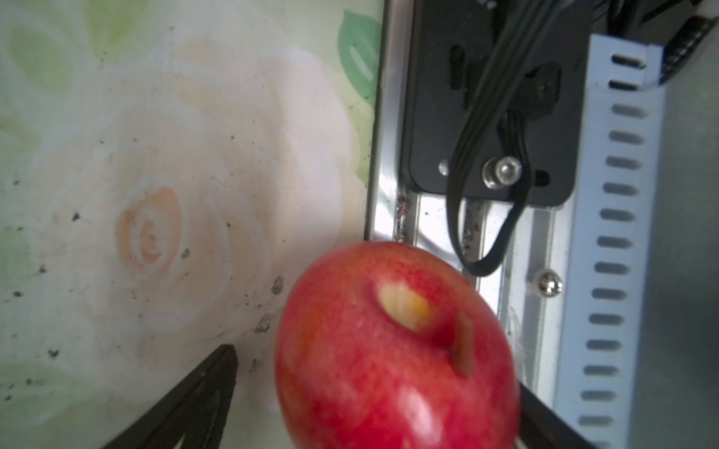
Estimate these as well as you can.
What lateral correction lines the TCP up with the apple seen at (395, 368)?
=> 9 millimeters to the right.
So how far away from us is the apple seen at (395, 368) in this picture?
[1] 55 millimeters [2] 114 millimeters [3] 486 millimeters [4] 236 millimeters
=> [1]
